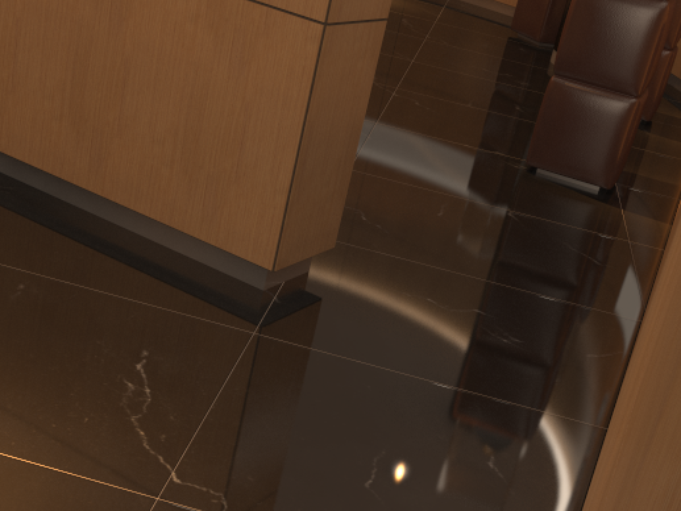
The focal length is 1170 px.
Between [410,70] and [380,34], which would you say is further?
[410,70]

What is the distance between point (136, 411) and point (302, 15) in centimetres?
134

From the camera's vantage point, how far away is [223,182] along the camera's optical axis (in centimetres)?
388

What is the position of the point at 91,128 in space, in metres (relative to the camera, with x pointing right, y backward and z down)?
(-0.88, -4.11, -0.45)

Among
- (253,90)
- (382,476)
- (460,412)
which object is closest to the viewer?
(382,476)

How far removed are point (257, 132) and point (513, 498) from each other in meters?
1.45

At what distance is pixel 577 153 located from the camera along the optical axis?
6025 mm

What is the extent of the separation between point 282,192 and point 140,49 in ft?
2.34

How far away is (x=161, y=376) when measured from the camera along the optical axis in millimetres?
3247

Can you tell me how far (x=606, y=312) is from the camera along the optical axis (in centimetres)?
448

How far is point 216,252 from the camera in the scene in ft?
13.2

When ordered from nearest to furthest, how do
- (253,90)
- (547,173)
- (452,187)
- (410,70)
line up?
(253,90) < (452,187) < (547,173) < (410,70)

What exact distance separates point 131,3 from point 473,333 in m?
1.61

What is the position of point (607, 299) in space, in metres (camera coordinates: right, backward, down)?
(1.05, -4.61, 0.17)

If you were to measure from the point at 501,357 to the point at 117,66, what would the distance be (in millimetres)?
1630

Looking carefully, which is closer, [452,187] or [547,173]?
[452,187]

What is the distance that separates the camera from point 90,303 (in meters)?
3.57

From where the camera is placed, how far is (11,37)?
4214mm

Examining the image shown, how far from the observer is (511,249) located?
194 inches

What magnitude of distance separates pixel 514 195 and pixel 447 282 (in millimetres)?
1415

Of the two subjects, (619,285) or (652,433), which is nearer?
(652,433)

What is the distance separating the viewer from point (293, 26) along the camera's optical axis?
362cm

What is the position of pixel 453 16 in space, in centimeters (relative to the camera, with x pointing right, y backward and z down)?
(103, -1070, -218)
